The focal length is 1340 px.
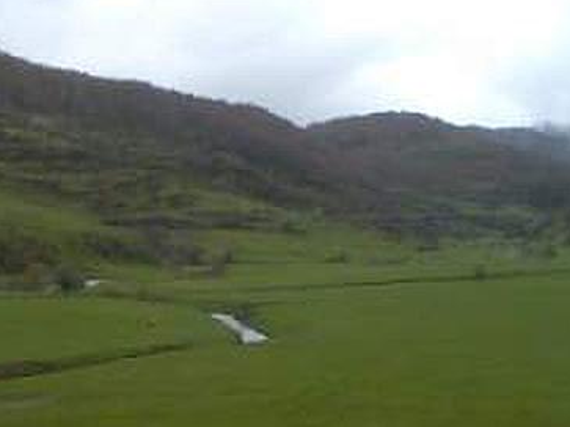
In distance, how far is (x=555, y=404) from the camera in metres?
50.0

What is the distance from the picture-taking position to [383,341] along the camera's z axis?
2914 inches

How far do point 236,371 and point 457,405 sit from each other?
49.3ft

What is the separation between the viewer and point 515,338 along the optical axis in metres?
72.7

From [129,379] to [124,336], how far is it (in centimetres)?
1844

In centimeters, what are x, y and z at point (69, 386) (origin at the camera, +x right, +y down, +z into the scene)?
(-952, 767, 5864)

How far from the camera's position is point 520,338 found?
2858 inches

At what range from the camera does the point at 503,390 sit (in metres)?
53.8

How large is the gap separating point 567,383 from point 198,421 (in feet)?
51.9

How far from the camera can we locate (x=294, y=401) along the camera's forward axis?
5304 centimetres

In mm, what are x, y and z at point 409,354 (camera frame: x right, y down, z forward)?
(6189, 7033, 67215)

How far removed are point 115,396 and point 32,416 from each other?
5494mm

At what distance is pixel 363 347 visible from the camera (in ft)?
234

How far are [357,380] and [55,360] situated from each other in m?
18.4

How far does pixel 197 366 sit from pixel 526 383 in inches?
672

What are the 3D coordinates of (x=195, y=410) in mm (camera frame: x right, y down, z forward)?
(-3425, 7563, 51062)

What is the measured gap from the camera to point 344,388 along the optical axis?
56.0 meters

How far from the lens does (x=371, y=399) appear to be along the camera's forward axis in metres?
52.7
